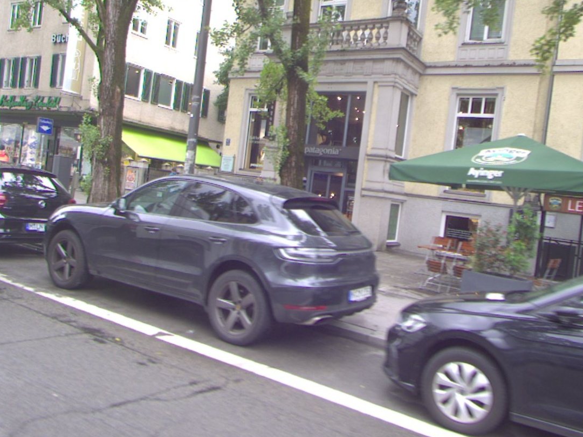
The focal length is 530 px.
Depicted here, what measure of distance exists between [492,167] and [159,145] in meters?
21.6

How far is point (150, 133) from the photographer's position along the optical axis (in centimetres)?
2789

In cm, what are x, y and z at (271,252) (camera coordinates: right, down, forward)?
(-19, 32, 517)

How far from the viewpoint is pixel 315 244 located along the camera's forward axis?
5.25m

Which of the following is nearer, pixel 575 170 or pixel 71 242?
pixel 71 242

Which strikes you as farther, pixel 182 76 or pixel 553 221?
pixel 182 76

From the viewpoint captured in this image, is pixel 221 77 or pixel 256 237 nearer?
pixel 256 237

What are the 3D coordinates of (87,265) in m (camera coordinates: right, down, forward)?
(-2.51, 0.56, 6.77)

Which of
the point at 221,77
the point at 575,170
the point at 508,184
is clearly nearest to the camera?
the point at 575,170

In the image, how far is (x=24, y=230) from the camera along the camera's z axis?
8.57 m

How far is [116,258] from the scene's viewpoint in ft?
20.9

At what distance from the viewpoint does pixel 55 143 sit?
2829 cm

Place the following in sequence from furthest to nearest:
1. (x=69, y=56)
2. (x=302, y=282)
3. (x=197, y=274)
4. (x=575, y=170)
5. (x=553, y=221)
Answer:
(x=69, y=56), (x=553, y=221), (x=575, y=170), (x=197, y=274), (x=302, y=282)

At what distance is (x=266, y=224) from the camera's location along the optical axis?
17.8 feet

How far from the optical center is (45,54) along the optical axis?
28233mm

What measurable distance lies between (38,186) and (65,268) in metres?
2.26

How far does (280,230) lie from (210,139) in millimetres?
26437

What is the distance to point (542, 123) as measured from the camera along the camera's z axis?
14.4 metres

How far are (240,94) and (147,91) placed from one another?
9729 mm

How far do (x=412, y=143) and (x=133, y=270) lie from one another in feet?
39.2

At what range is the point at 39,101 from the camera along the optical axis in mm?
28383

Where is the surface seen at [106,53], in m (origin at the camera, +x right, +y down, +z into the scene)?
(-4.98, -4.31, 14.62)

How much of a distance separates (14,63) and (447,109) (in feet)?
84.5
